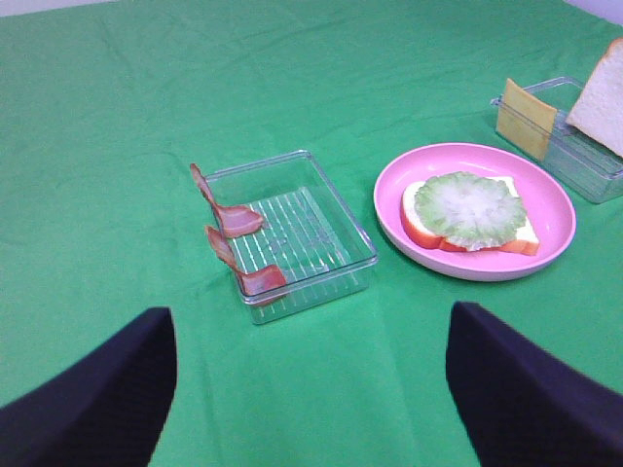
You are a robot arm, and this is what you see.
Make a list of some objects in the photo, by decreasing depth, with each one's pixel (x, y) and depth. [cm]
white bread slice: [598, 112], 63.1 cm
yellow cheese slice: [526, 121], 61.3 cm
clear plastic tray: [584, 164], 55.2 cm
pink ham slice: [236, 221], 54.8 cm
pink plate: [552, 213], 53.1 cm
green lettuce leaf: [472, 212], 51.6 cm
clear plastic tray: [323, 254], 51.2 cm
white bread slice: [527, 241], 49.2 cm
pink ham slice: [270, 276], 48.7 cm

